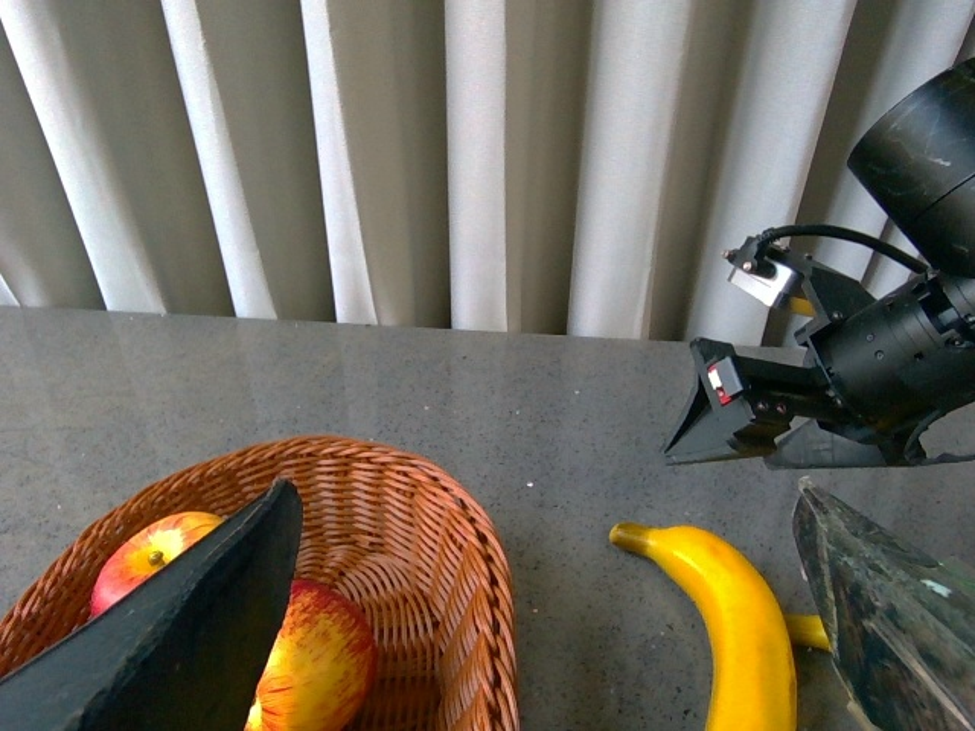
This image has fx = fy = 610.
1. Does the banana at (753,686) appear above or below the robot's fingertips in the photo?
below
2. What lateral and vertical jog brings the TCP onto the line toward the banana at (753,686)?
122 millimeters to the right and 212 millimeters down
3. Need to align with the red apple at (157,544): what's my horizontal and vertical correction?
179 millimeters to the left and 163 millimeters down
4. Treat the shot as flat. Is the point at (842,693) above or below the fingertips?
below
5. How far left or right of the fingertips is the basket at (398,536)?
65 millimeters to the left
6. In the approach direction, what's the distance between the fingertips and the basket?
204 millimeters
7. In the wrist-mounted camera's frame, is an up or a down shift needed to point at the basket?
down
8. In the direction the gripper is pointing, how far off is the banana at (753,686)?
103 millimeters
